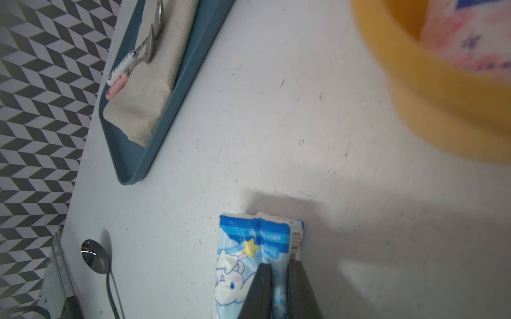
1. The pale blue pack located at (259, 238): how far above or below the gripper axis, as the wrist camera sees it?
13 mm up in the wrist view.
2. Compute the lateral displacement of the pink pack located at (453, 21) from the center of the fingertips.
It comes to 73 mm right.
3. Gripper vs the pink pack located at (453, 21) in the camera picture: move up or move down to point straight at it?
Nudge it up.
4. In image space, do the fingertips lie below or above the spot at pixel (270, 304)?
In the image, the fingertips are above the spot at pixel (270, 304).
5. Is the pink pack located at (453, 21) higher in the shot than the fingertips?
Yes.
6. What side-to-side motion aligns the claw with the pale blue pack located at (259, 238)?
Roughly 7 mm left.
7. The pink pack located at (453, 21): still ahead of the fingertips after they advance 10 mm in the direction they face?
Yes
